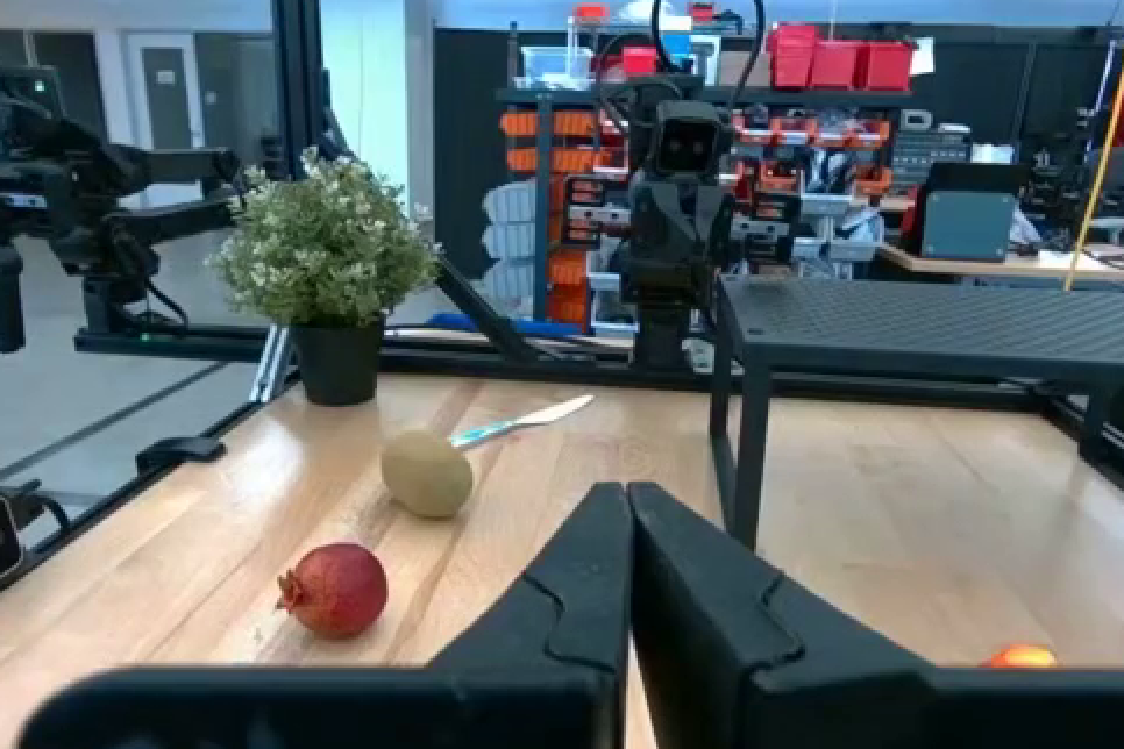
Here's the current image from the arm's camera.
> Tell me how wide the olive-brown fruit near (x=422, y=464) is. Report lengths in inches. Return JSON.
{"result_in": 2.5}
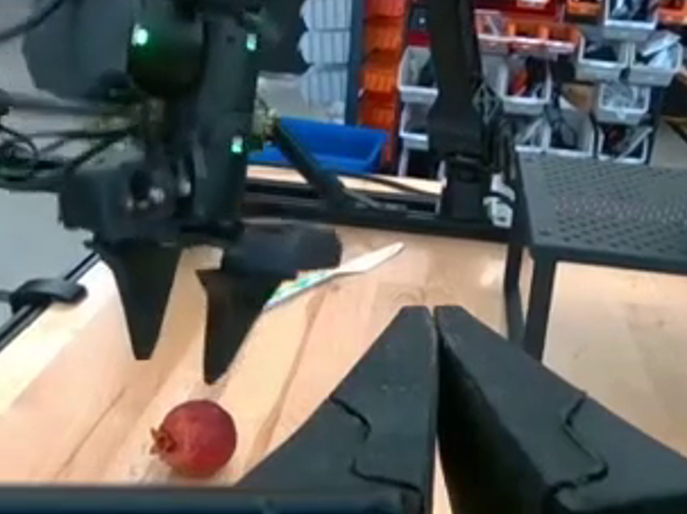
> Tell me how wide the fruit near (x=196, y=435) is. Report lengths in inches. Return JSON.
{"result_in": 1.8}
